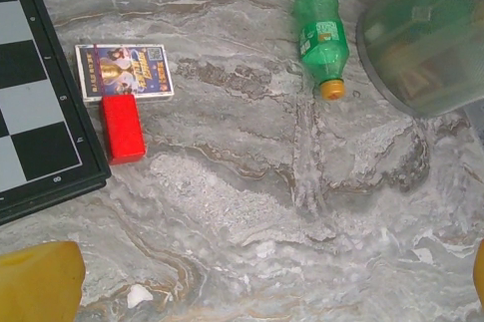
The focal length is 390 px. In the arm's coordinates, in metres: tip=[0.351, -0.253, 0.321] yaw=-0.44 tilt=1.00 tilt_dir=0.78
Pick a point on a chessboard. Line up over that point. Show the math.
Chessboard: pixel (25, 154)
Where the gripper would land: (108, 295)
Error right in the image: about -0.086 m
Error up in the image: about 0.098 m
Image right, in the arm's axes = (cos(yaw), sin(yaw)) = (cos(-0.44), sin(-0.44)) = (0.905, -0.426)
Image up, in the arm's axes = (-sin(yaw), cos(yaw)) = (0.426, 0.905)
Move = error right * image right + error up * image up = -0.086 * (0.905, -0.426) + 0.098 * (0.426, 0.905) = (-0.036, 0.125) m
Goal = tip + move = (0.351, -0.253) + (-0.036, 0.125) = (0.315, -0.128) m
Length of the move = sqrt((-0.036)^2 + 0.125^2) = 0.130 m
Lined up before the move (within 0.02 m)? 0.130 >= 0.02, so no
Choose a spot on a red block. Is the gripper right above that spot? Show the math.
Red block: pixel (123, 130)
Where the gripper would land: (108, 295)
Error right in the image: about -0.017 m (measured parallel to the ground, though from here the point appears right of the landing spot)
Error up in the image: about 0.137 m
Image right, in the arm's axes = (cos(yaw), sin(yaw)) = (cos(-0.44), sin(-0.44)) = (0.905, -0.426)
Image up, in the arm's axes = (-sin(yaw), cos(yaw)) = (0.426, 0.905)
Move = error right * image right + error up * image up = -0.017 * (0.905, -0.426) + 0.137 * (0.426, 0.905) = (0.043, 0.131) m
Goal = tip + move = (0.351, -0.253) + (0.043, 0.131) = (0.394, -0.122) m
Length of the move = sqrt(0.043^2 + 0.131^2) = 0.138 m
Lined up (within 0.02 m)? 0.138 >= 0.02, so no
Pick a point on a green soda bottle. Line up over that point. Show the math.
Green soda bottle: pixel (320, 29)
Where the gripper would land: (108, 295)
Error right in the image: about 0.189 m
Error up in the image: about 0.309 m
Image right, in the arm's axes = (cos(yaw), sin(yaw)) = (cos(-0.44), sin(-0.44)) = (0.905, -0.426)
Image up, in the arm's axes = (-sin(yaw), cos(yaw)) = (0.426, 0.905)
Move = error right * image right + error up * image up = 0.189 * (0.905, -0.426) + 0.309 * (0.426, 0.905) = (0.303, 0.199) m
Goal = tip + move = (0.351, -0.253) + (0.303, 0.199) = (0.654, -0.054) m
Length of the move = sqrt(0.303^2 + 0.199^2) = 0.363 m
Lined up before the move (within 0.02 m)? 0.363 >= 0.02, so no
